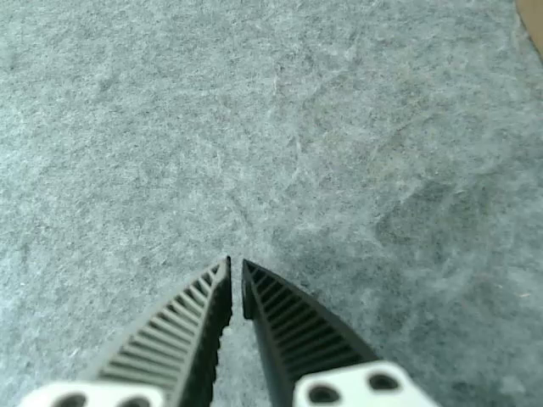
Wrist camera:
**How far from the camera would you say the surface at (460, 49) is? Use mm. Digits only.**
175

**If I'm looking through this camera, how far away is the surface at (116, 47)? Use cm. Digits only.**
20.8

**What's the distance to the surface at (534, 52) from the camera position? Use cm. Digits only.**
16.9

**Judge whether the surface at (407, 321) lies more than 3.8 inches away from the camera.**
yes

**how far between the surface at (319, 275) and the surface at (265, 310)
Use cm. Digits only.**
5.1

